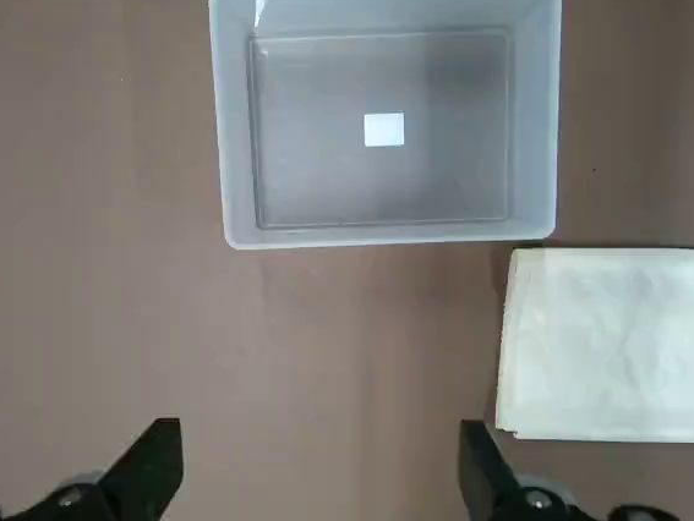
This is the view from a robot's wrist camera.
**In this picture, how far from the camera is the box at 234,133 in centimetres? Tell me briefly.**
Maybe 49.4 cm.

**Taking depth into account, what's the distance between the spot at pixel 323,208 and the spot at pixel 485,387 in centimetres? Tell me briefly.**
Around 29.9 cm.

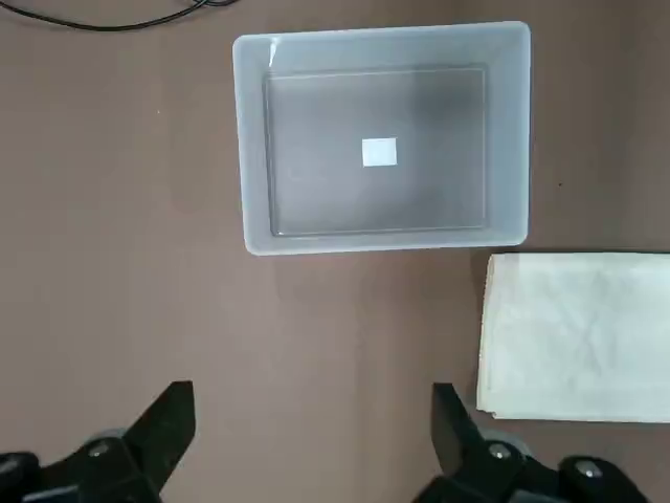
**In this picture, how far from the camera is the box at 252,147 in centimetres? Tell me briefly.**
Maybe 49.2 cm.

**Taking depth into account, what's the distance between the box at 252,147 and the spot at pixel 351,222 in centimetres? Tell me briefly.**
Around 16.6 cm.

